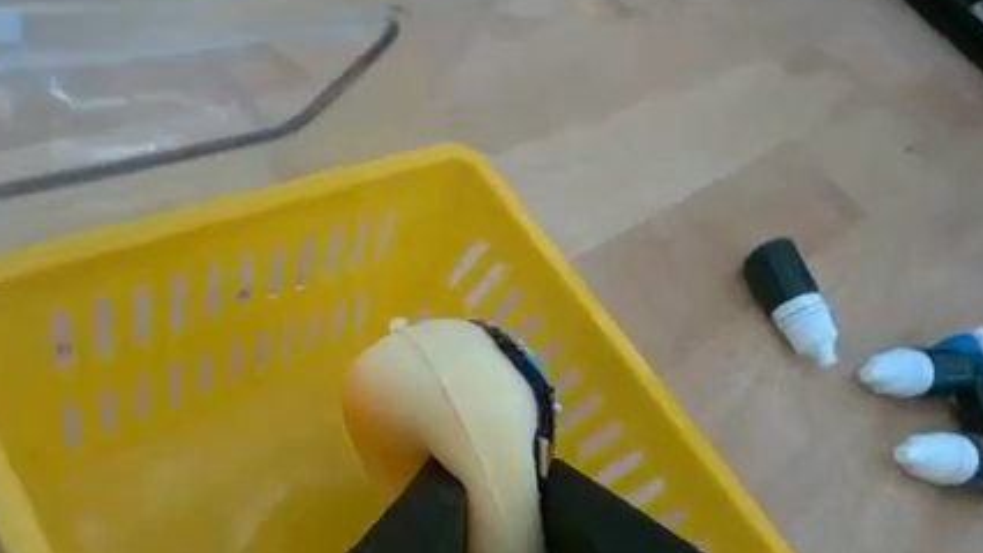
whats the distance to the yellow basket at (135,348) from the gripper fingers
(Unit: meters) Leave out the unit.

0.072

